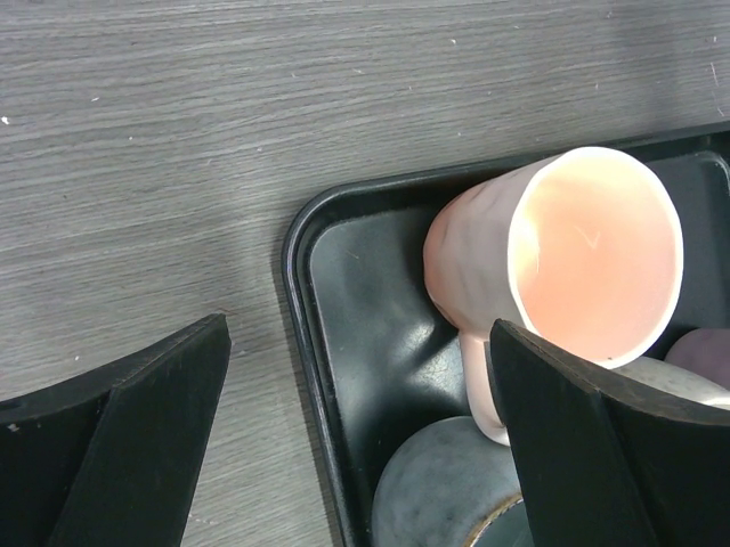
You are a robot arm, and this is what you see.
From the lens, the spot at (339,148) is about 23.4 centimeters away.
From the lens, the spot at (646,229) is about 19.3 centimeters away.
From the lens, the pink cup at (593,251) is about 22.1 centimeters away.
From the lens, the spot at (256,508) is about 22.3 centimeters away.
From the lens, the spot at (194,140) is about 21.3 centimeters away.
